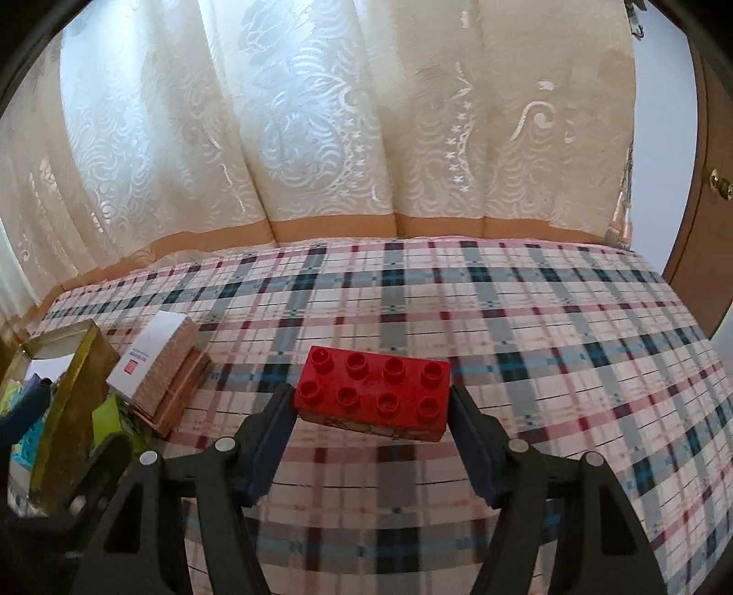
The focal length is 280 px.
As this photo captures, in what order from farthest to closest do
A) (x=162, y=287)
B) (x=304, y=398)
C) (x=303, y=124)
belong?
(x=162, y=287) → (x=303, y=124) → (x=304, y=398)

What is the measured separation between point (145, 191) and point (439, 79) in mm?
390

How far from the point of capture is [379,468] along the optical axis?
135 millimetres

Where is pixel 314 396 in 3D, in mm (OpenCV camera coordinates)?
(-21, 31, 103)

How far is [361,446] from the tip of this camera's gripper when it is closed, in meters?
0.041

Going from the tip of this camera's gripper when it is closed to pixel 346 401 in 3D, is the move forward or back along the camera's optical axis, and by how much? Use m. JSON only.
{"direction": "back", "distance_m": 0.025}

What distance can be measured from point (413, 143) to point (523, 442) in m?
0.271

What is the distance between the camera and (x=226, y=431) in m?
0.155

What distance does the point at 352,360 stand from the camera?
0.378ft

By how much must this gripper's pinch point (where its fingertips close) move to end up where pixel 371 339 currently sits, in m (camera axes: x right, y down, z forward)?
(0.000, -0.019, 0.077)

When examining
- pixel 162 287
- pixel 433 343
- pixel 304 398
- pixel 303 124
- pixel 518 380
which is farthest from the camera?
pixel 162 287

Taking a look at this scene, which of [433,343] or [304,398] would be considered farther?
[433,343]

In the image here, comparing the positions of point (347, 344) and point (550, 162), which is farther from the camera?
point (550, 162)

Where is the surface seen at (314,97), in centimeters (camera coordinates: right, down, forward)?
(-5.2, -20.2, 19.9)

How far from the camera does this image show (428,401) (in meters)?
0.102

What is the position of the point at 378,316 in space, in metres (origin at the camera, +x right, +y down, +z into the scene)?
(0.007, 0.001, 0.225)

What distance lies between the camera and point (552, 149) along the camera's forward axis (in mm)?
214

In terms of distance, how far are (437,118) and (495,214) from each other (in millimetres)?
128

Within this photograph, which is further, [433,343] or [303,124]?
[303,124]

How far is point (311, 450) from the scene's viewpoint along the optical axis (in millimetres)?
145

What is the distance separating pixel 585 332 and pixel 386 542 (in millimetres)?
219

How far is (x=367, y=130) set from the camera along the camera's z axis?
0.228m

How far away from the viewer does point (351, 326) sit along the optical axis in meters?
0.219

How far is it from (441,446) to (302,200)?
27.3 centimetres

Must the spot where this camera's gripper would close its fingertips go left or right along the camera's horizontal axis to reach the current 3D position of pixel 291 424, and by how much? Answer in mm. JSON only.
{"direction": "left", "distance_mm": 32}

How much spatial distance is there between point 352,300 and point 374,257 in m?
0.069

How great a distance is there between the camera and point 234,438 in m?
0.075
